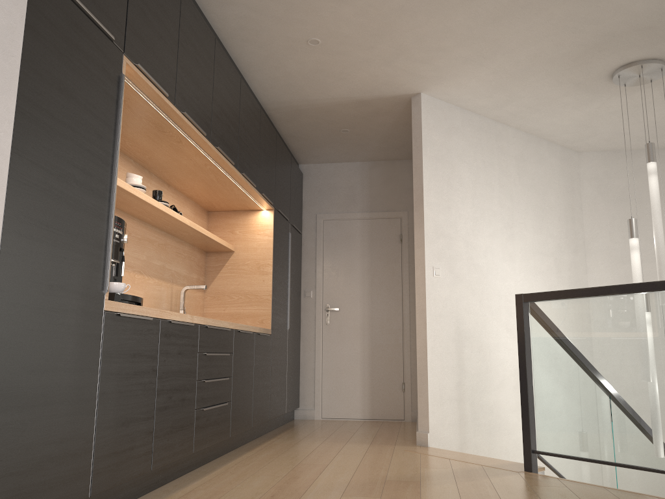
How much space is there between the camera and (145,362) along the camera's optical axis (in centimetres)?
259

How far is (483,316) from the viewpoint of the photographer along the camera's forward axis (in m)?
4.65

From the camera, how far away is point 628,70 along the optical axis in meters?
4.15

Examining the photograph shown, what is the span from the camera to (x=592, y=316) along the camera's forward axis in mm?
3057

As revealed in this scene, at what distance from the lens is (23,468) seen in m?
1.78

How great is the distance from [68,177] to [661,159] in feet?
18.6

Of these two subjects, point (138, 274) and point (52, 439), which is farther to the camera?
point (138, 274)

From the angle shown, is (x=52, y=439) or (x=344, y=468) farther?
(x=344, y=468)

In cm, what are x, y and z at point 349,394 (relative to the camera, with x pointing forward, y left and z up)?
(581, -17, -146)

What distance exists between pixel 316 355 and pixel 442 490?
127 inches

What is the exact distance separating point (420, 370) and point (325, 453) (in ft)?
3.13

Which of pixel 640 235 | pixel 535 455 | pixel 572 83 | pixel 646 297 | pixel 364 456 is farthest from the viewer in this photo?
pixel 640 235

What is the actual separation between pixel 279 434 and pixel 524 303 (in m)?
2.37

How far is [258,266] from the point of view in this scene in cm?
491

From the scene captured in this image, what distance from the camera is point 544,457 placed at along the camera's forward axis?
3.33 meters

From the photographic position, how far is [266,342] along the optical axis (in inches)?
183

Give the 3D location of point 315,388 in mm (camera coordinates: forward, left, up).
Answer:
(5859, 175, -1417)

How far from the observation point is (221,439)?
3.54 m

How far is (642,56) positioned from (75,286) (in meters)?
3.94

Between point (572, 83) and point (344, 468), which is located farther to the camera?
point (572, 83)

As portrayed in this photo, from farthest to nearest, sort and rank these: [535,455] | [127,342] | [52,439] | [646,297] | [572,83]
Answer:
[572,83] > [535,455] > [646,297] > [127,342] > [52,439]

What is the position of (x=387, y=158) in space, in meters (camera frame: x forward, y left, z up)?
(6.13, -0.58, 0.96)

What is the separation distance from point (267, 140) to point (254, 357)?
1.80m
